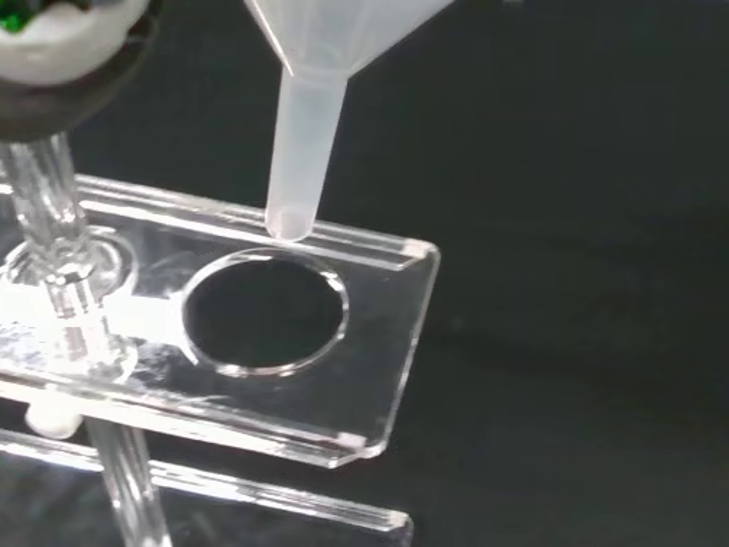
Prompt: Locate the rack and estimate the distance from the camera (mm). (Use N/A if it's out of view.)
Response: (384, 333), 239 millimeters

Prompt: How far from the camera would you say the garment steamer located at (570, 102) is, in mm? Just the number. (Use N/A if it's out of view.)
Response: N/A

Prompt: Please report the distance between the lens and the spot at pixel (676, 379). In mm, please. Just the number.
Response: 457

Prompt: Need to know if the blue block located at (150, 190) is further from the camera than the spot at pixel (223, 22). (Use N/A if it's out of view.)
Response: N/A

